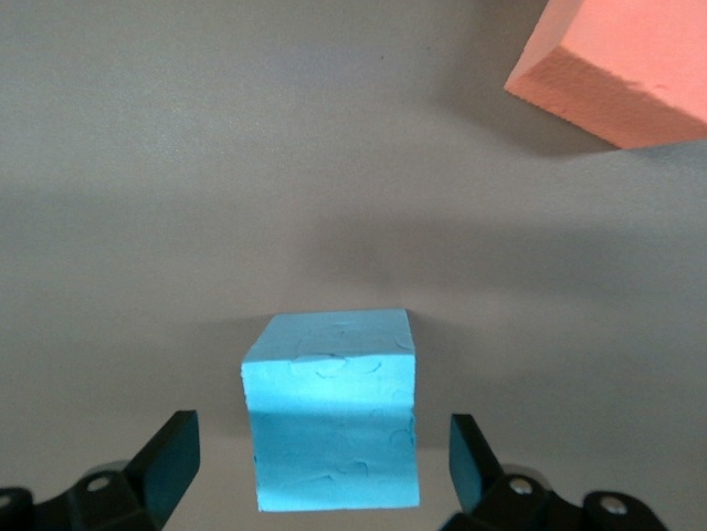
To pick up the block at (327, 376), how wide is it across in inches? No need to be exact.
2 inches
